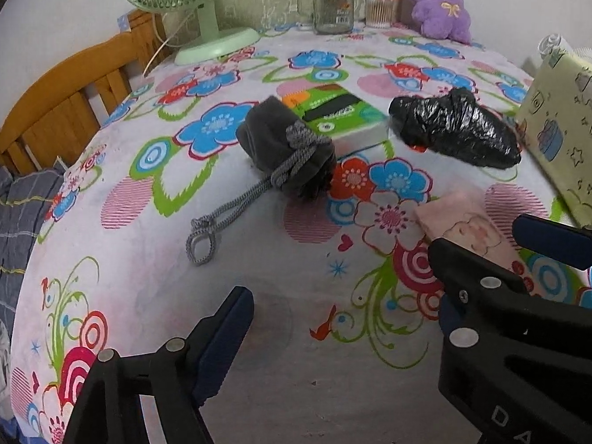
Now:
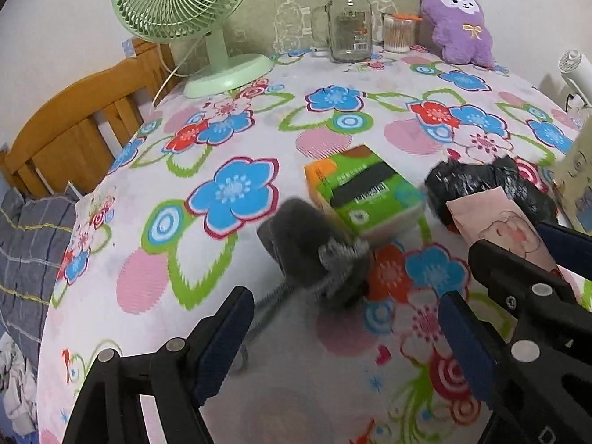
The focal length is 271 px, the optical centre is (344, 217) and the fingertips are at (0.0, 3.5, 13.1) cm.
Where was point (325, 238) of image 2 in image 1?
[293, 121]
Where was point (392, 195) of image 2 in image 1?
[357, 114]
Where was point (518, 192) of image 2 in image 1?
[474, 115]
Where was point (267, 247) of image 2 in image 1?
[243, 142]
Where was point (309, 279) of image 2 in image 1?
[277, 161]
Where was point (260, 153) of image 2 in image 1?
[244, 99]
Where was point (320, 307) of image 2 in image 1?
[286, 199]
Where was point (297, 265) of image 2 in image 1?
[266, 145]
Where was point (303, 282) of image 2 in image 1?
[271, 167]
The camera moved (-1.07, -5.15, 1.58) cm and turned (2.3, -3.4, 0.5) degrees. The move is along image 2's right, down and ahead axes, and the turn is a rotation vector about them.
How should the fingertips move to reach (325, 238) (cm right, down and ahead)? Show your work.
In image 1: (293, 121)
Lens distortion: small
Without the rotation = (293, 121) rotated by (-2.3, 3.4, -0.5) degrees = (309, 134)
Shift in y = 134 - 238 = -104 px
Pixels from centre = 134 - 217 = -83 px
Depth = (focal length * move down - pixels from centre * move ahead) / shift = (271 * (-5.15) - (-83) * 1.58) / (-104) = (-1395.65 - (-131.14)) / (-104) = -1264.51 / (-104) = 12.2 cm
Right of the camera = (x - centre x) * depth / focal length = (325 - 344) * 12.2 / 271 = -0.9 cm
Down from the camera = (y - centre y) * depth / focal length = (238 - 217) * 12.2 / 271 = 0.9 cm
From the fingertips = (right, down, depth) - fingertips = (-0.9, 0.9, 12.2) - (0.0, 3.5, 13.1) = (-0.9, -2.6, -0.9) cm
Would the fingertips close on that exact spot? no
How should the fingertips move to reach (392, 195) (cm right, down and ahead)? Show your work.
In image 1: (357, 114)
Lens distortion: too large to triangulate
Depth ≈ 16.6 cm
Right of the camera = (x - centre x) * depth / focal length = (392 - 344) * 16.6 / 271 = 2.9 cm
Down from the camera = (y - centre y) * depth / focal length = (195 - 217) * 16.6 / 271 = -1.3 cm
From the fingertips = (right, down, depth) - fingertips = (2.9, -1.3, 16.6) - (0.0, 3.5, 13.1) = (2.9, -4.8, 3.5) cm
Would the fingertips close on that exact spot? no
